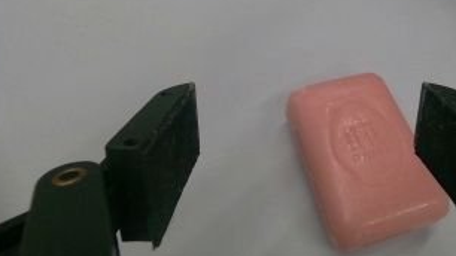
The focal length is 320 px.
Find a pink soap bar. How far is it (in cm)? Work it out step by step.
Position in the image: (380, 195)
Endpoints: (339, 79), (394, 234)
Apparent span = sqrt((394 - 339)**2 + (234 - 79)**2) = 164 px
Real span ~ 7.3 cm
Depth = focal length * real span / apparent span = 320 * 7.3 / 164 = 14.2 cm
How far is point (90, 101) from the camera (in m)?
0.186
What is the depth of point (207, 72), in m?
0.199
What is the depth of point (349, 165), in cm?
13.8
